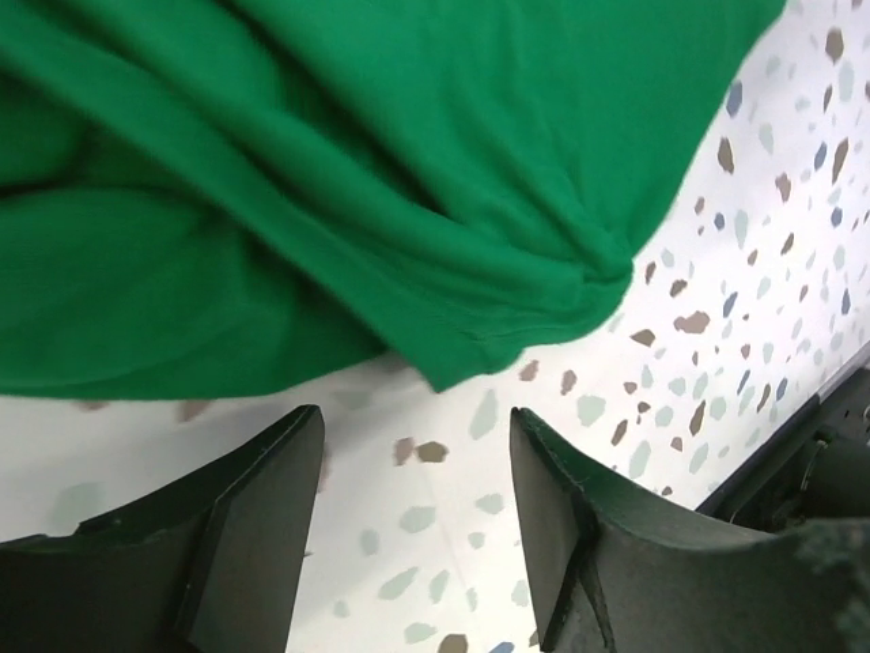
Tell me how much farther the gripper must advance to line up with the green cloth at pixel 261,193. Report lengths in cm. 1.9 centimeters more.
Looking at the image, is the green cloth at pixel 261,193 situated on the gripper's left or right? Left.
